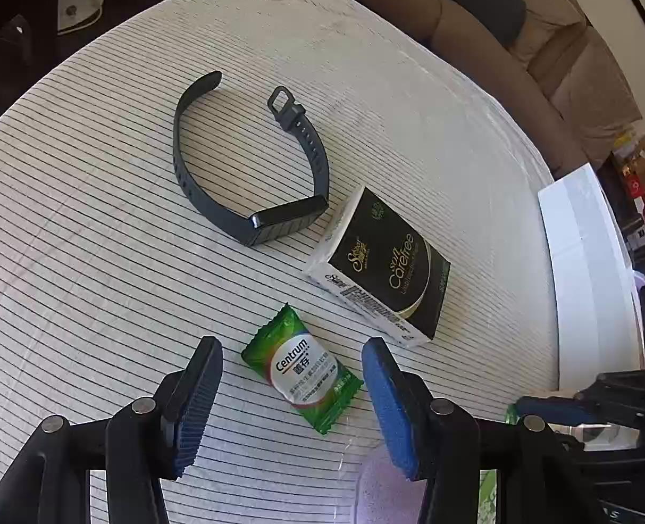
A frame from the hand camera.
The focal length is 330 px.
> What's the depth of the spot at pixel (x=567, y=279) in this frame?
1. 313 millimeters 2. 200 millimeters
1
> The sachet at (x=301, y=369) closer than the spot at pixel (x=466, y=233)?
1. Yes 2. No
1
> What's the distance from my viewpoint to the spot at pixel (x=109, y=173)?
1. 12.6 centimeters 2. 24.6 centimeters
1
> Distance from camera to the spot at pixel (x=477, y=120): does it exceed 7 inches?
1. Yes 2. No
1
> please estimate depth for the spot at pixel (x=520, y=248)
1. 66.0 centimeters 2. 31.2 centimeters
2
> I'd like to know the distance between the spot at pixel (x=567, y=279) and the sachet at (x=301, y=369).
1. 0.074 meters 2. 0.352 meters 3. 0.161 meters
2
